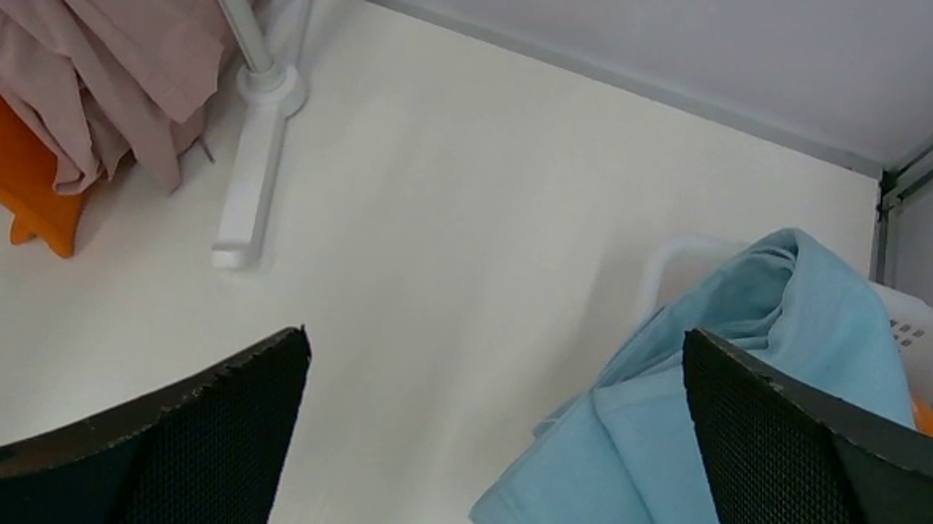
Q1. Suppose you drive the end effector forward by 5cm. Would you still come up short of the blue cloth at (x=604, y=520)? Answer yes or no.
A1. no

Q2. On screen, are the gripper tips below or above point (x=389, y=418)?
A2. above

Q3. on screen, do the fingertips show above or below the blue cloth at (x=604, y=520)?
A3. above

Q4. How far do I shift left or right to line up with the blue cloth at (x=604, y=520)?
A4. right: 5.9cm

